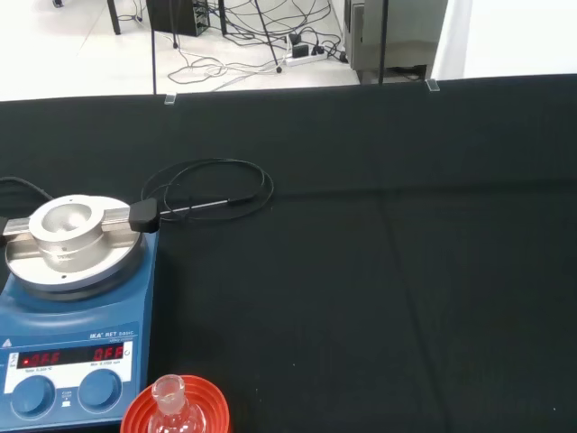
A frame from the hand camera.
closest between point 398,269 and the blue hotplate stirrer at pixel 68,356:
blue hotplate stirrer at pixel 68,356
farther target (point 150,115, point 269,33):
point 269,33
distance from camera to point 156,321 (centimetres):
62.5
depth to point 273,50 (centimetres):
283.3
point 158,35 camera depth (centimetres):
300.2
